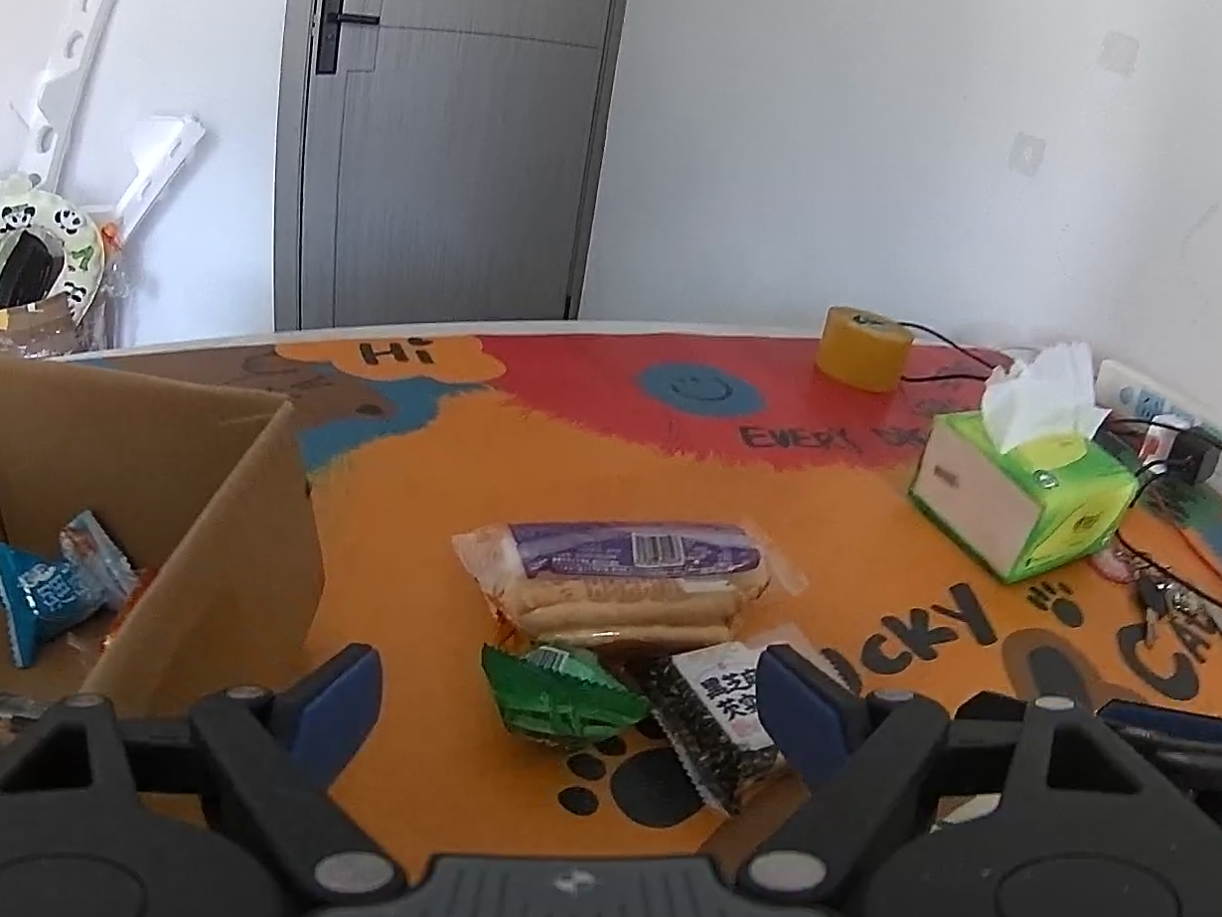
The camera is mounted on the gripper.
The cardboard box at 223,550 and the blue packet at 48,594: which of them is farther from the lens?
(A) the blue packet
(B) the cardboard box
(A)
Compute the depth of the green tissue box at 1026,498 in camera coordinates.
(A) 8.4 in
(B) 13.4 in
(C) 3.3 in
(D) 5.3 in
(B)
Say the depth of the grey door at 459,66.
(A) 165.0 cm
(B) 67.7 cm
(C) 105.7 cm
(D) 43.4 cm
(A)
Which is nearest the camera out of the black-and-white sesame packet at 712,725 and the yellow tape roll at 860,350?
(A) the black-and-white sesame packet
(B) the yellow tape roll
(A)
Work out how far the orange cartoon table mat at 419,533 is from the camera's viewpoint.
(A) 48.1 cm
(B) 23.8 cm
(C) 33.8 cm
(C)
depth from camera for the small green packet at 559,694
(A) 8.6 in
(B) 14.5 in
(A)
